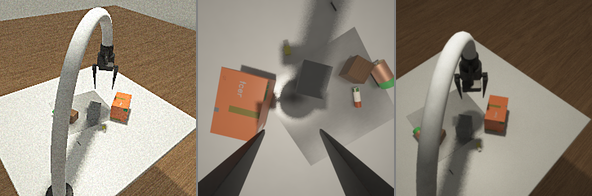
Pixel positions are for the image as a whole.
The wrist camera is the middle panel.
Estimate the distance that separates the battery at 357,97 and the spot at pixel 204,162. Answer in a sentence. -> The actual distance between the battery at 357,97 and the spot at pixel 204,162 is close to 434 millimetres.
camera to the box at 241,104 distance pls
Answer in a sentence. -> In this image, the depth of the box at 241,104 is roughly 183 millimetres.
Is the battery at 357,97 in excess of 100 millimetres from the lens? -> yes
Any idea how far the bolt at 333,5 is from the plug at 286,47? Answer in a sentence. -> The vector from the bolt at 333,5 to the plug at 286,47 has a length of 139 millimetres.
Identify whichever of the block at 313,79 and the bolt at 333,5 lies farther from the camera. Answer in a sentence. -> Of the block at 313,79 and the bolt at 333,5, the more distant from the viewpoint is the bolt.
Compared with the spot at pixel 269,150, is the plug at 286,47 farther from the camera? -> no
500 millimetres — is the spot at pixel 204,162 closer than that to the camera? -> yes
